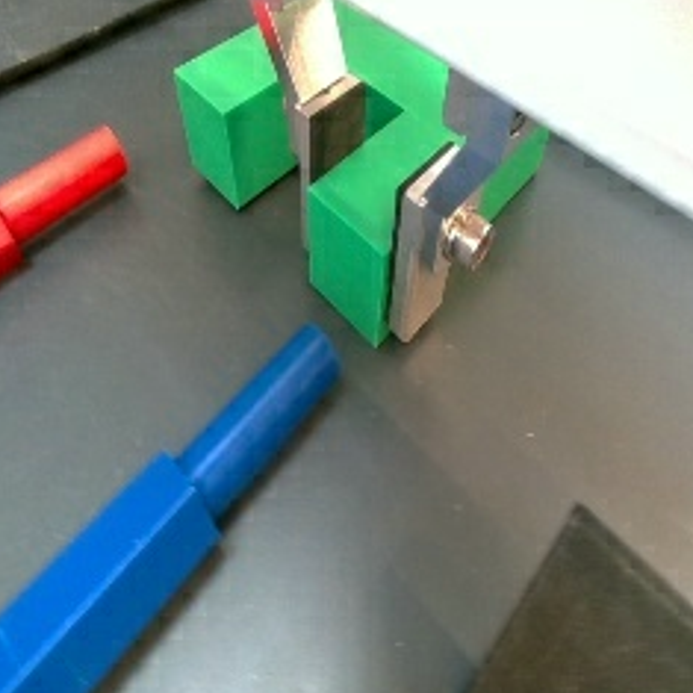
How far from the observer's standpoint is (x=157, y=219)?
0.175 metres

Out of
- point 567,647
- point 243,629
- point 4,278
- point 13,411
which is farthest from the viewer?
point 4,278

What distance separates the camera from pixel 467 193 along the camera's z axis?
4.23 inches

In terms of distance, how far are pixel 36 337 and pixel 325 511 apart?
4.08 inches

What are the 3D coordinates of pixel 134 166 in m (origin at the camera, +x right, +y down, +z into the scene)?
(-0.089, -0.056, 0.191)

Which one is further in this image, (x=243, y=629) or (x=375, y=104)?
(x=375, y=104)

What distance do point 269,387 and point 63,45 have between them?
0.683 ft

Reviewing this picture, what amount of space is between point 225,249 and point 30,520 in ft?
0.285

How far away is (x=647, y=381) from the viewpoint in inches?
5.47

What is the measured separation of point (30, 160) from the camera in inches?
7.60

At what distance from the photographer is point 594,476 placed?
123 millimetres

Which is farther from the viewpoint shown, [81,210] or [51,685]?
[81,210]

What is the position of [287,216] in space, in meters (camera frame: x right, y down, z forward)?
(-0.022, -0.037, 0.176)

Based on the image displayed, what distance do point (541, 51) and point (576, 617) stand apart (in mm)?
68

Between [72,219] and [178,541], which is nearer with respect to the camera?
[178,541]

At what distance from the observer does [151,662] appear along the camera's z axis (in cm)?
10.0

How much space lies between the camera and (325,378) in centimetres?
12.3

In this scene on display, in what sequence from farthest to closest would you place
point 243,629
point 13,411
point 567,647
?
1. point 13,411
2. point 243,629
3. point 567,647

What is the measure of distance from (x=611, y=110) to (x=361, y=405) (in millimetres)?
86

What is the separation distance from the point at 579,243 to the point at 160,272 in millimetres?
150

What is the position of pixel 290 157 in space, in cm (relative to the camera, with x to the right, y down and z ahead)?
(-2.2, -5.5, 18.0)

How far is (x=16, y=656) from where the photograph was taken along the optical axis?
8.1 centimetres

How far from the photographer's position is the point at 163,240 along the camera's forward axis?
0.552ft
